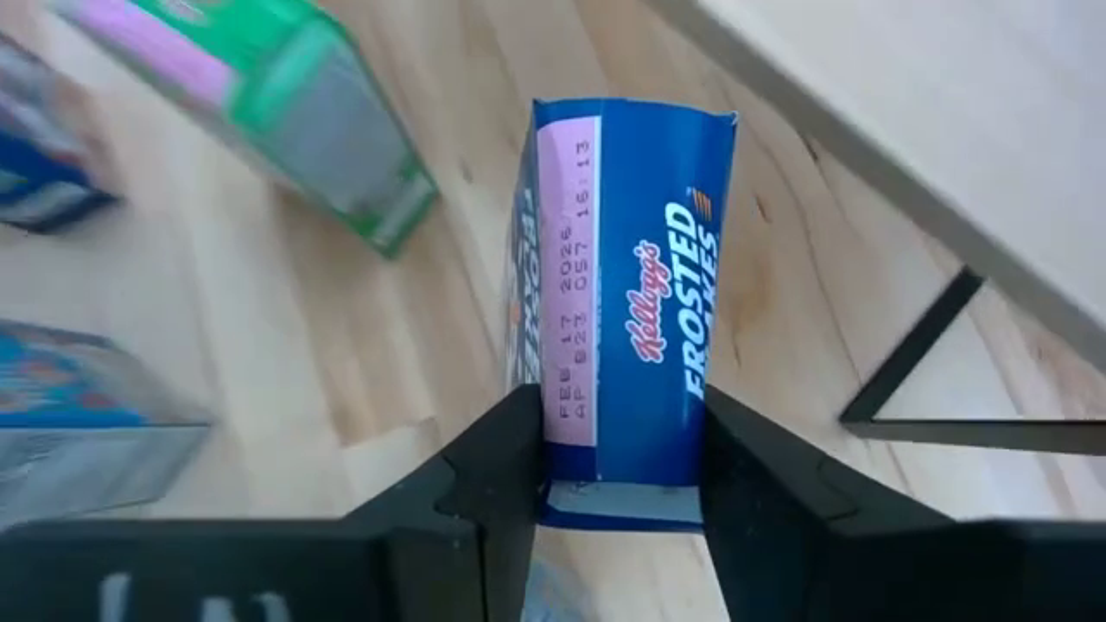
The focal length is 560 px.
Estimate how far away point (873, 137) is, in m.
0.120
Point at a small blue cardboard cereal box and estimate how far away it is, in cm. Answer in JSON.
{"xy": [624, 175], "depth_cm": 9.1}
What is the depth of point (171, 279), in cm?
26.1
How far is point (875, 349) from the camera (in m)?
0.253
